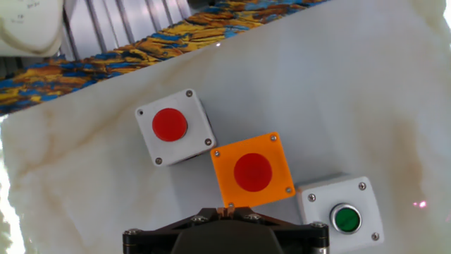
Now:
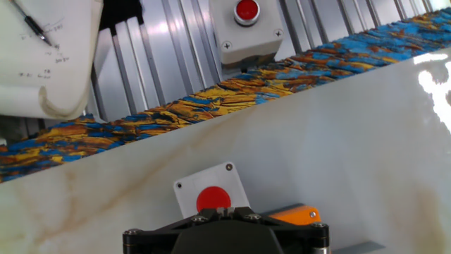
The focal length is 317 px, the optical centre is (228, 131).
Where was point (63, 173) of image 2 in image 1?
[42, 111]
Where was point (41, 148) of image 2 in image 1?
[20, 88]
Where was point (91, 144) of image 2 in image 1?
[66, 84]
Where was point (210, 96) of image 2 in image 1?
[178, 32]
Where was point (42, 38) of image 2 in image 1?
out of view
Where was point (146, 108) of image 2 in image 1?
[116, 47]
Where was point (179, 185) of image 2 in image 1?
[141, 113]
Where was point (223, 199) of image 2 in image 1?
[178, 121]
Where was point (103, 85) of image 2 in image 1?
[75, 26]
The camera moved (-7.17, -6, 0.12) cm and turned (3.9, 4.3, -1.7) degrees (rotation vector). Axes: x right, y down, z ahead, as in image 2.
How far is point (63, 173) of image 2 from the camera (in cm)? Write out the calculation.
Match in image 1: (42, 111)
Lens distortion: small
Corrected for the turn = (42, 111) rotated by (-3.9, -4.3, 1.7) degrees = (9, 126)
Shift in x = 9 - 63 = -54 px
Pixels from centre = 9 - 228 = -219 px
Depth = (focal length · move right - pixels from centre · move ahead) / shift = (317 · (-7.17) - (-219) · 0.12) / (-54) = (-2272.89 - (-26.28)) / (-54) = -2246.61 / (-54) = 41.6 cm
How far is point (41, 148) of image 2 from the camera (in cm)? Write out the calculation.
Match in image 1: (20, 88)
Lens distortion: small
Corrected for the turn = (20, 88) rotated by (-3.9, -4.3, 1.7) degrees = (-13, 101)
Shift in x = -13 - 41 = -54 px
Pixels from centre = -13 - 228 = -241 px
Depth = (focal length · move right - pixels from centre · move ahead) / shift = (317 · (-7.17) - (-241) · 0.12) / (-54) = (-2272.89 - (-28.92)) / (-54) = -2243.97 / (-54) = 41.6 cm
